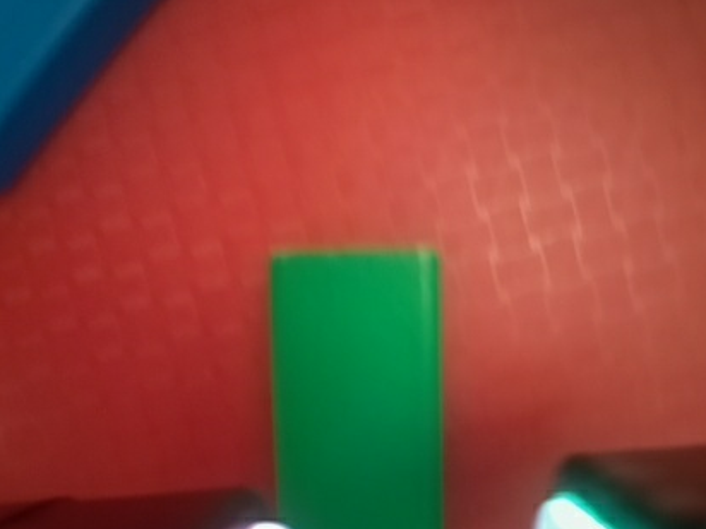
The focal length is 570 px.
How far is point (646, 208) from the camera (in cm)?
11.3
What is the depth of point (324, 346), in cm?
10.4
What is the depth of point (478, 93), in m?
0.111
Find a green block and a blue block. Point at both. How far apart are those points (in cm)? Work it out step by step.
Green block: pixel (357, 413), depth ≈ 10.5 cm
Blue block: pixel (31, 43), depth ≈ 9.8 cm
Offset in the image plane ≈ 9.1 cm
Depth offset = 10.5 − 9.8 = 0.7 cm
Straight-line distance = √(offset in the image plane² + depth offset²) = √(9.1² + 0.7²) = 9.1 cm
